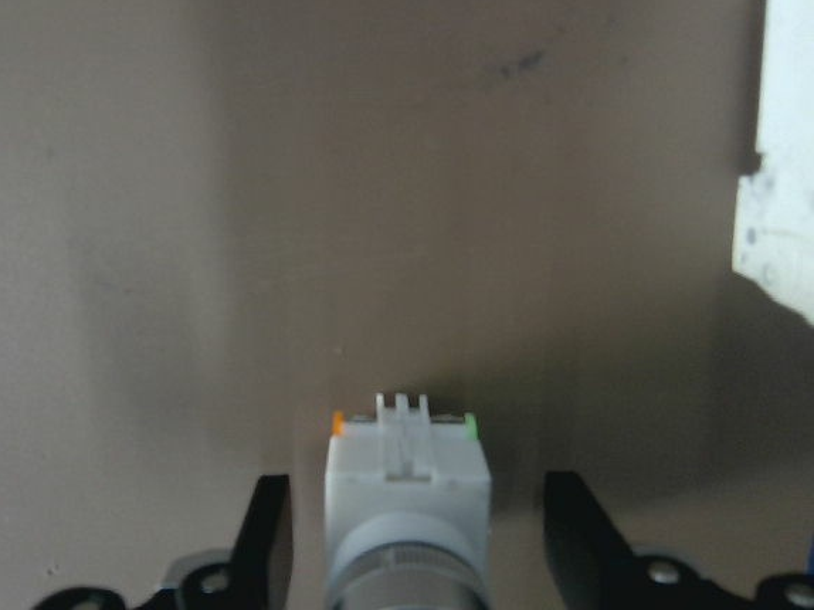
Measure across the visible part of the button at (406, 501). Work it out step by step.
Physical size ≈ 3.0 cm
Opposite edges: (324, 501), (489, 501)
Size in the image = 489 − 324 = 165 px
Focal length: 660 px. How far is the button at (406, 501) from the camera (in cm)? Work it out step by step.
Depth = focal length × physical size ÷ size in the image = 660 × 3.0 ÷ 165 = 12.0 cm
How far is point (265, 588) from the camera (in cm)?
10.8
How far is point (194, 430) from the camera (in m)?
0.153
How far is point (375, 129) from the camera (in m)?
0.136
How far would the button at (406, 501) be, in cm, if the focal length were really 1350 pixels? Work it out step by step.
Depth = focal length × physical size ÷ size in the image = 1350 × 3.0 ÷ 165 = 24.5 cm
